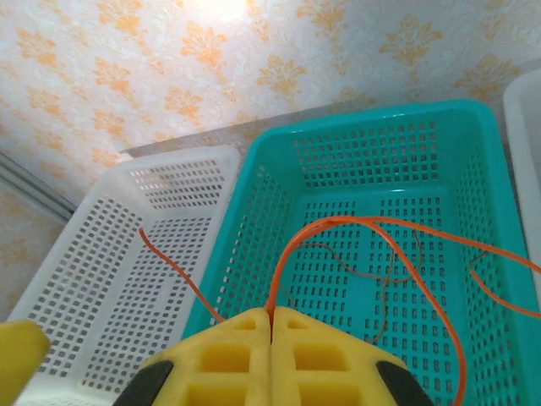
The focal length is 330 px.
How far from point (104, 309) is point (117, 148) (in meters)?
0.256

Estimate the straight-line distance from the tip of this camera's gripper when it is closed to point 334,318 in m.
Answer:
0.288

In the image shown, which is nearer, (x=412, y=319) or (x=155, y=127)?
(x=412, y=319)

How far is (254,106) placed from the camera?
43.0 cm

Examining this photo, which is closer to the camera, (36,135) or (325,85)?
(325,85)

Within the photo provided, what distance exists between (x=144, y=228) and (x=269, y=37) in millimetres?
369

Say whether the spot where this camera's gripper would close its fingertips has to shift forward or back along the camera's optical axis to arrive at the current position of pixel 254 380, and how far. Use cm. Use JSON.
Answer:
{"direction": "back", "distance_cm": 3.6}

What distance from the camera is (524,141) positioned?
0.278m

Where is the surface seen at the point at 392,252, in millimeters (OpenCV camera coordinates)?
(133, 58, 369)

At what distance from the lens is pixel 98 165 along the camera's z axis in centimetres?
59.4

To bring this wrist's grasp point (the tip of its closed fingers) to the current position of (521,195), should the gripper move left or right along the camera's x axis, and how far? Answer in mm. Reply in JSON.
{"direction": "right", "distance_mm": 191}

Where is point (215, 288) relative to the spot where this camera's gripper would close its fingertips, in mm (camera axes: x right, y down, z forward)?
(-57, 49, 225)

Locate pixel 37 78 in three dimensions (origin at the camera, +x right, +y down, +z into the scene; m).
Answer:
(-0.327, -0.169, 0.452)

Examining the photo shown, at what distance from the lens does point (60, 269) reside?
44.9 cm

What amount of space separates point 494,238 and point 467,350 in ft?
0.358

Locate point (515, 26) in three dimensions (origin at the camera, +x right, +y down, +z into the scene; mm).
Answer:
(225, -162, 306)

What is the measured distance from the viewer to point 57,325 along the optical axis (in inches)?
16.94

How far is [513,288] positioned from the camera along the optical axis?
219mm

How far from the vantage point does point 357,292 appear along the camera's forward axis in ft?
1.181

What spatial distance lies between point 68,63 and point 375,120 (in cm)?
39.4

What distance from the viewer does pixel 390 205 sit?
41.3 cm

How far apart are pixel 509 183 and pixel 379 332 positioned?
18.0 cm

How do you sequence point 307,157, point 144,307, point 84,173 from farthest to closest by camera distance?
point 84,173, point 144,307, point 307,157

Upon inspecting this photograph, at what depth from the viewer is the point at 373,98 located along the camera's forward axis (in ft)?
1.285

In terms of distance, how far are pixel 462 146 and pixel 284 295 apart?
255 mm

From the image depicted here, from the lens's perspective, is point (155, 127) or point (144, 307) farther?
point (155, 127)

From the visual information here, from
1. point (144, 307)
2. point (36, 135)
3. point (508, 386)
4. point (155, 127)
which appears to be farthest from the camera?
point (36, 135)
